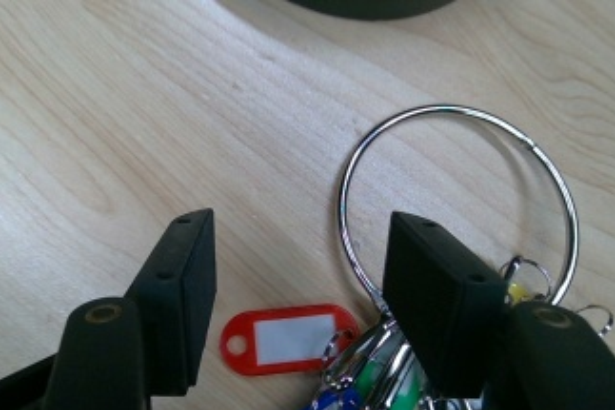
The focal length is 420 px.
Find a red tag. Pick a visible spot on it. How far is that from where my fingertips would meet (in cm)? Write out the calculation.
Where the fingertips would meet: pixel (300, 252), depth: about 11.2 cm
Red tag: pixel (275, 338), depth: about 14.2 cm
Ahead = object depth - fingertip depth = 14.2 - 11.2 = 3.0 cm
Right of the fingertips: about -0.6 cm
Down from the fingertips: about 3.1 cm
Distance = sqrt(ahead^2 + right^2 + down^2) = sqrt(3.0^2 + (-0.6)^2 + 3.1^2) = 4.4 cm
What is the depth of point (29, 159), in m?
0.137
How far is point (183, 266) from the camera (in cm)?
7.8
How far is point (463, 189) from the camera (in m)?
0.159
